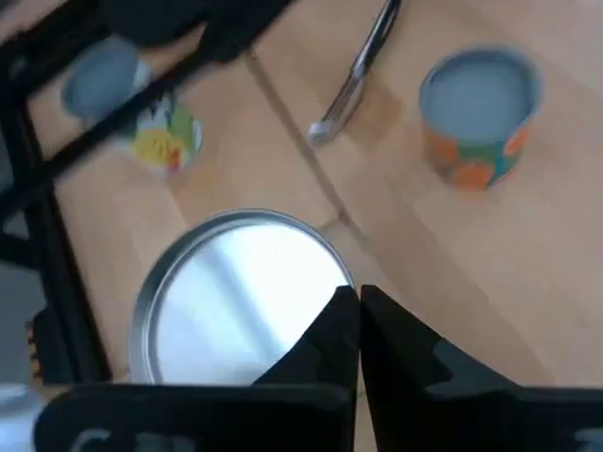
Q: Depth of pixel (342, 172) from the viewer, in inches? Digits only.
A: 11.6
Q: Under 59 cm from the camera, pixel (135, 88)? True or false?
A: true
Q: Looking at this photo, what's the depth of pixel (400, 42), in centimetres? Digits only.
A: 32.1
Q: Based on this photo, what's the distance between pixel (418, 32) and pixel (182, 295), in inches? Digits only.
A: 11.4
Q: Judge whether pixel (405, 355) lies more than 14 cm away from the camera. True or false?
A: false
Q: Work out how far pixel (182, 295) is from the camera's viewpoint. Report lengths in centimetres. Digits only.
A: 13.0
